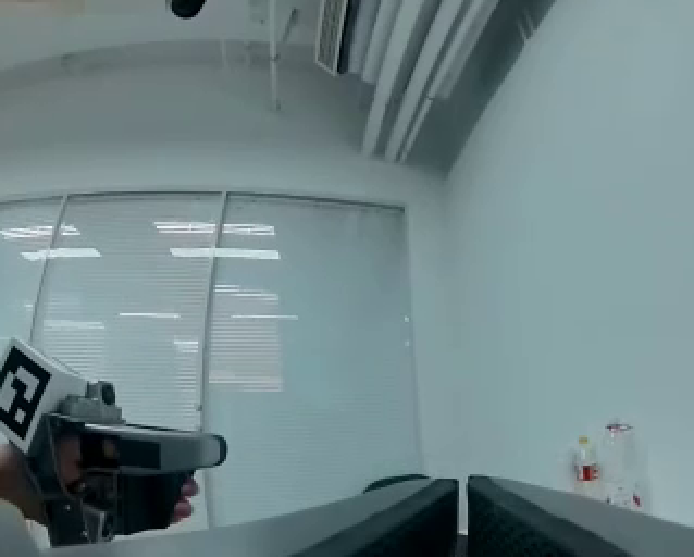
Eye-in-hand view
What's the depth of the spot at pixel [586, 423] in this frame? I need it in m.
0.7 m

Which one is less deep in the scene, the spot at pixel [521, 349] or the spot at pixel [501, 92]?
the spot at pixel [521, 349]

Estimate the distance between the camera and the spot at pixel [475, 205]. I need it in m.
1.7 m

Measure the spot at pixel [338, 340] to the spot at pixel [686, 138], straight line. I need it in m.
1.7 m

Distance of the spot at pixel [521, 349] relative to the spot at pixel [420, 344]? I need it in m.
0.7 m

